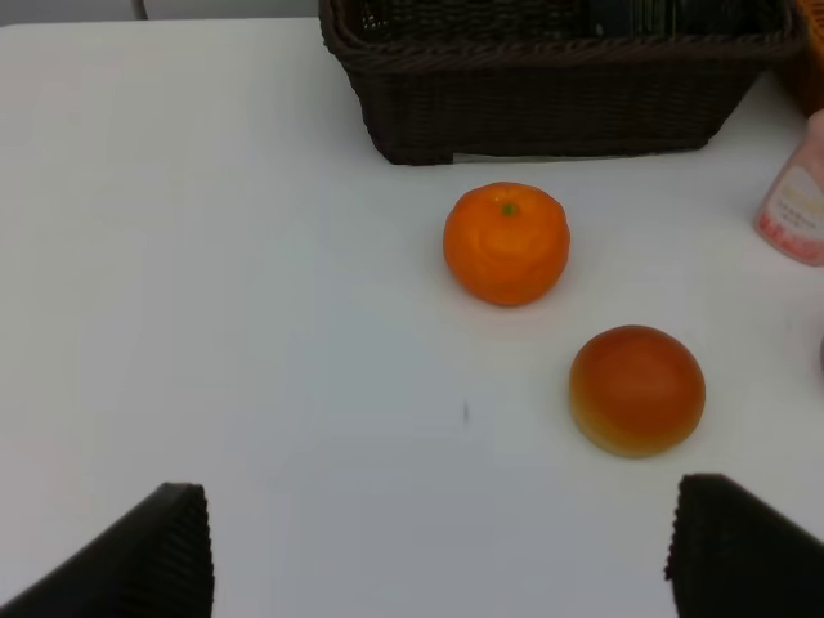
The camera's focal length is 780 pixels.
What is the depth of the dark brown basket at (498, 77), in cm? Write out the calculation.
Physical size ≈ 23.0 cm
Edges: (352, 82), (752, 82)
Size in the image = 752 - 352 = 400 px
Distance from the camera = focal length × physical size / size in the image = 780 × 23.0 / 400 = 44.9 cm
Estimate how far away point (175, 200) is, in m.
0.479
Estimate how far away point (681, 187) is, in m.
0.496
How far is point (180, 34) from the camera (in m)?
0.580
